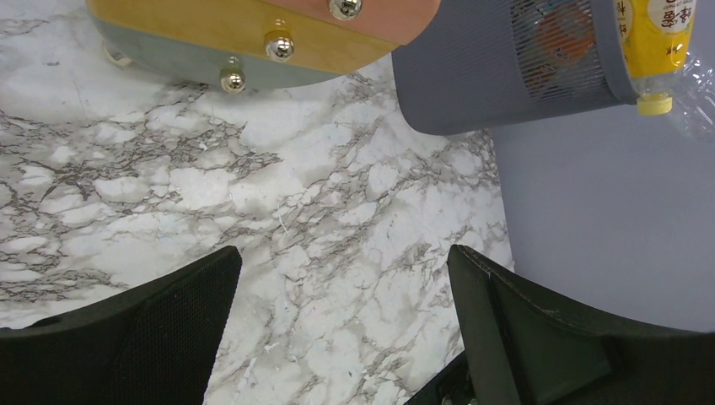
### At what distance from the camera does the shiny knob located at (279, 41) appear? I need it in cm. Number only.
26.8

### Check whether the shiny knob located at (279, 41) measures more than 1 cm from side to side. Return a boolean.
True

